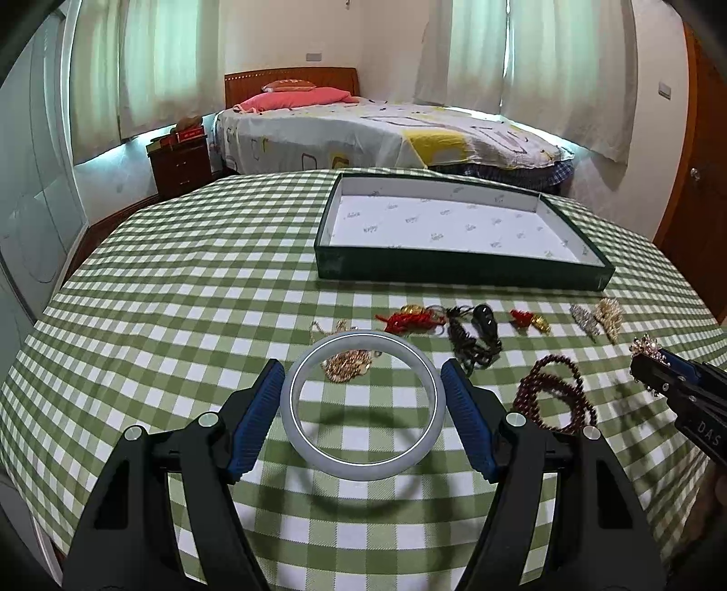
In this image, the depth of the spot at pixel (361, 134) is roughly 62.3 centimeters.
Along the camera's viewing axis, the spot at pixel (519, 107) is 129.0 centimeters out.
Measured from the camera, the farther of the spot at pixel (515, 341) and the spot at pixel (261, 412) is the spot at pixel (515, 341).
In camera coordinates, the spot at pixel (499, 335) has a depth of 20.1 centimeters.
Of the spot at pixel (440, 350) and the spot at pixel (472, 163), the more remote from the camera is the spot at pixel (472, 163).
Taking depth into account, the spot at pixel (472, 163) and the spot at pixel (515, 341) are 65.0 centimeters apart.
